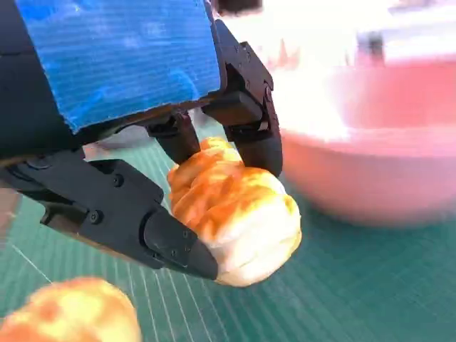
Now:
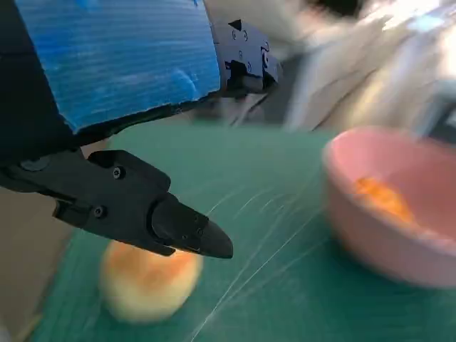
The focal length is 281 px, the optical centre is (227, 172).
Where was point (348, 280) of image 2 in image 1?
[350, 243]
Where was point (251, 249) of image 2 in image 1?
hidden
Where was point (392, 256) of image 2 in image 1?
[382, 184]
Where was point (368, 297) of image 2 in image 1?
[381, 253]
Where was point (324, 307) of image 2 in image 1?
[335, 290]
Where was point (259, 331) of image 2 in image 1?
out of view
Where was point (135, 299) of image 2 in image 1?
out of view
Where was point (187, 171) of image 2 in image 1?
hidden
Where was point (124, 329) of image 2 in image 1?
out of view
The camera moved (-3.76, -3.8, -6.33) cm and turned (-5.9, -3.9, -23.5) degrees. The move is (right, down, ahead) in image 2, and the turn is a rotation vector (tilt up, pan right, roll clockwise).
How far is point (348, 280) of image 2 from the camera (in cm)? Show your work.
Match in image 1: (350, 243)
Lens distortion: small
With the camera's turn undone = (350, 243) rotated by (5.9, 3.9, 23.5) degrees = (336, 262)
Shift in y = 262 − 280 = -18 px
Pixels from centre = 262 − 172 = 90 px
Depth = (focal length × move down − pixels from centre × move ahead) / shift = (281 × (-3.8) − 90 × (-6.33)) / (-18) = (-1067.8 − (-569.7)) / (-18) = -498.1 / (-18) = 27.7 cm
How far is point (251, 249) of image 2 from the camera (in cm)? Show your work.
Match in image 1: hidden, so can't triangulate
Depth ≈ 28.9 cm
